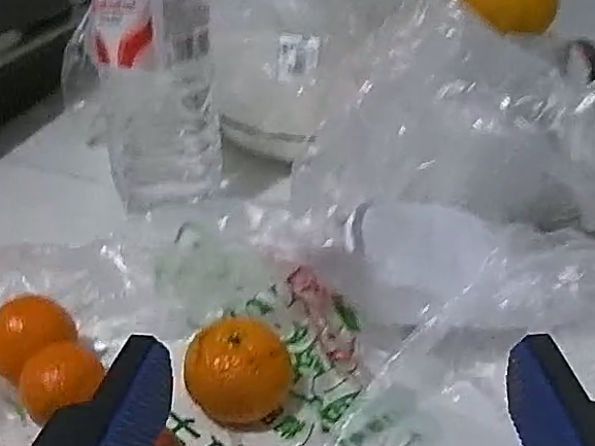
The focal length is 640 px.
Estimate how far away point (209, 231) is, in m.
0.31
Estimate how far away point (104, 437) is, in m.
0.08
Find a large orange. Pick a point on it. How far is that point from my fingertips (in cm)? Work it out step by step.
Where the fingertips would meet: pixel (343, 349), depth ≈ 12.9 cm
Large orange: pixel (235, 368), depth ≈ 23.8 cm
Forward = object depth - fingertip depth = 23.8 - 12.9 = 10.9 cm
Right of the fingertips ≈ -4.1 cm
Down from the fingertips ≈ 3.9 cm
Distance = √(forward² + right² + down²) = √(10.9² + (-4.1)² + 3.9²) = 12.3 cm
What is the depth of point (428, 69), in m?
0.28
